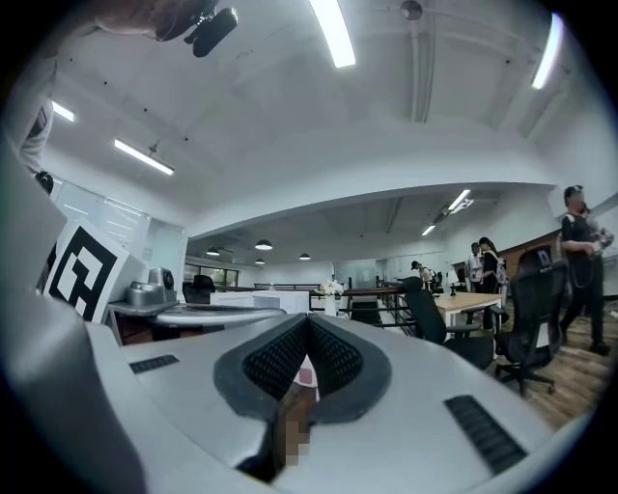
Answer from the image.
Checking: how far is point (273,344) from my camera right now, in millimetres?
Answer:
It's about 68 mm away.
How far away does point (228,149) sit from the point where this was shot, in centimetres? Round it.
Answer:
It's 248 cm away.
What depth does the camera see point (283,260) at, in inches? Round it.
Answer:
It's 248 in away.
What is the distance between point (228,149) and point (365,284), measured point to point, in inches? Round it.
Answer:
I get 255 in.
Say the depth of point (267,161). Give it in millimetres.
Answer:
That's 2569 mm.
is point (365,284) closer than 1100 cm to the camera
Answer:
yes
